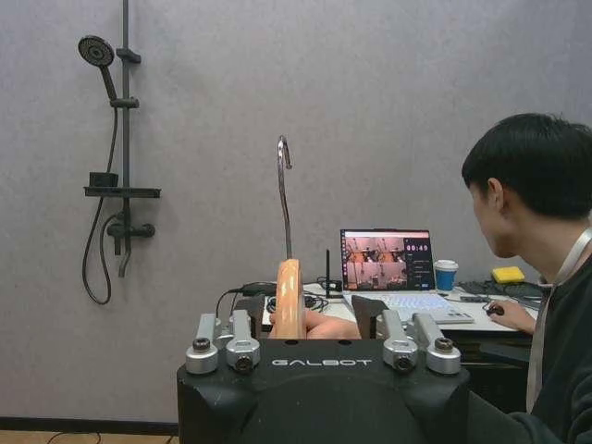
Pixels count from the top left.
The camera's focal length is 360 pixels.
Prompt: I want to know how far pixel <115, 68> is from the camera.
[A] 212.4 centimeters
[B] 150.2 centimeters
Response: [B] 150.2 centimeters

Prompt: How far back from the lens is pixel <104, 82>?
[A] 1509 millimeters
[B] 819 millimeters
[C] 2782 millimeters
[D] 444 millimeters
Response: [A] 1509 millimeters

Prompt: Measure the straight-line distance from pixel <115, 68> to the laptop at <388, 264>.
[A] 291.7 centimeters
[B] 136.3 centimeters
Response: [B] 136.3 centimeters

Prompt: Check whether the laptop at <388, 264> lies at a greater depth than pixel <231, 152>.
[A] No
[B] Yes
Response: [A] No

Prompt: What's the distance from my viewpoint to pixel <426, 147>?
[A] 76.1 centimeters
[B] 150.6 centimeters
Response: [B] 150.6 centimeters

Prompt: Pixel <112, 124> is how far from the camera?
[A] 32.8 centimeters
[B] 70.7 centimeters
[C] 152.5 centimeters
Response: [C] 152.5 centimeters

